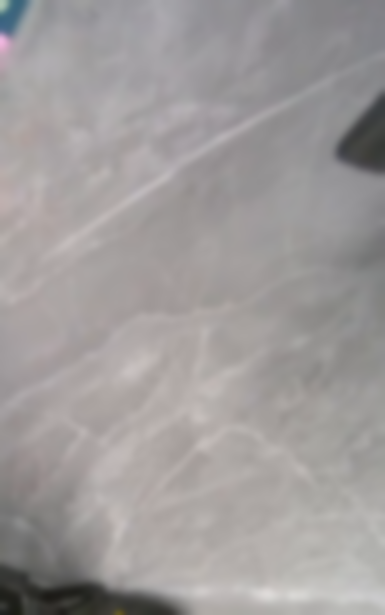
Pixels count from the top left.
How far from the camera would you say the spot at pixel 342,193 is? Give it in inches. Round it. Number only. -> 13
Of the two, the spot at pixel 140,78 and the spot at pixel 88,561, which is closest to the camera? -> spot at pixel 88,561
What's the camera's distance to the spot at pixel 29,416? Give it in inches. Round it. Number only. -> 16
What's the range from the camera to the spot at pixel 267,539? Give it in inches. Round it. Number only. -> 12
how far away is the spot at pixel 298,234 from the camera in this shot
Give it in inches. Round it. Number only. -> 13
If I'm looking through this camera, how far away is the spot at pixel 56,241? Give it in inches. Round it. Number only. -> 17
